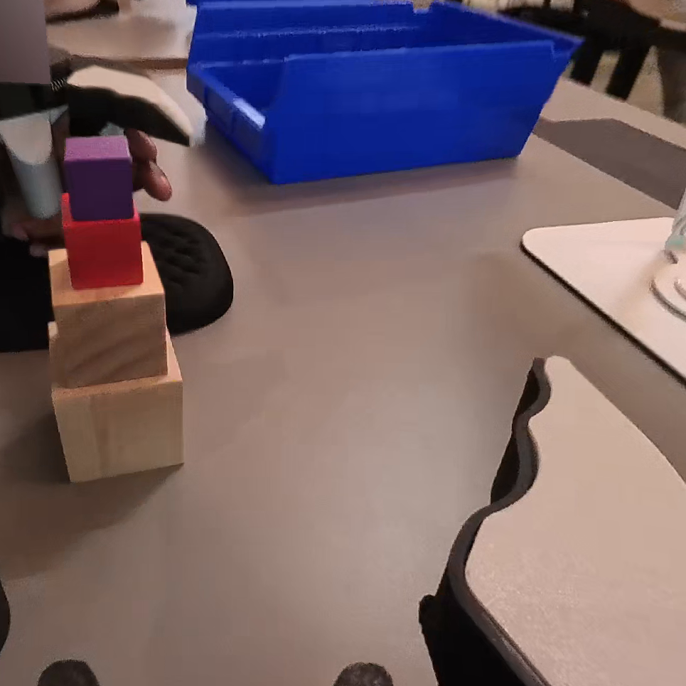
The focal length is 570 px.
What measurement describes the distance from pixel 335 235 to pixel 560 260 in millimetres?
156

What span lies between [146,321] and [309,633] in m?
0.124

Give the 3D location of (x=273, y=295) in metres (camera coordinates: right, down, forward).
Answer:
(-0.049, -0.030, 0.363)

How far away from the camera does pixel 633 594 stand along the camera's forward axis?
7.6 cm

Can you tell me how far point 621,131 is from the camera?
2.384 feet

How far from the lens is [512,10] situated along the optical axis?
288.2 cm

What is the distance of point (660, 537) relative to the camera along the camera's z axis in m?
0.085

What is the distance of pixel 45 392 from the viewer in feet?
0.859

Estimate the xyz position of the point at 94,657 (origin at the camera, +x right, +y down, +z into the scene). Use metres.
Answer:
(-0.084, 0.106, 0.174)

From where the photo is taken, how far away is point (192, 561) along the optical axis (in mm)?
209

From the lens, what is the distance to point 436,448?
0.926ft

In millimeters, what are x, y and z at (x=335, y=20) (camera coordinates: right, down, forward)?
(-19, -342, 640)

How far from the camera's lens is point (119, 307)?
18.9cm

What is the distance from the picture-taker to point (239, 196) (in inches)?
18.59
